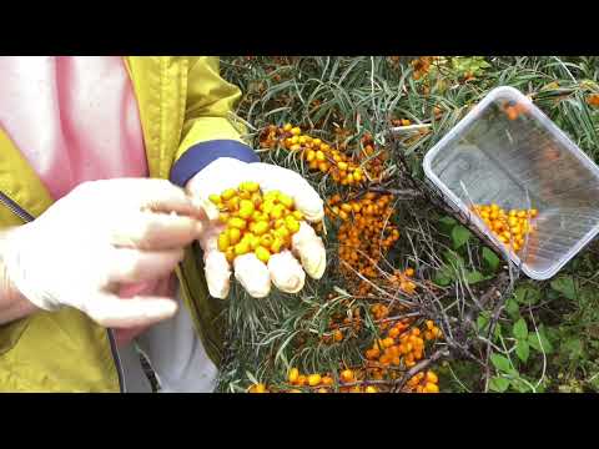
Input: the handful of orange berries seen at (255, 221), width
Tell me briefly.
Output: Just about 3.3 inches.
Input: Between the white latex glove seen at (250, 262) and the jacket sleeve seen at (209, 122), which is at greater depth? Tell me briefly.
Output: The jacket sleeve is farther.
Input: Measure the straight-line distance from the white latex glove seen at (250, 262) to the handful of orange berries seen at (255, 221). Tell me briefly.
Output: It comes to 1.7 inches.
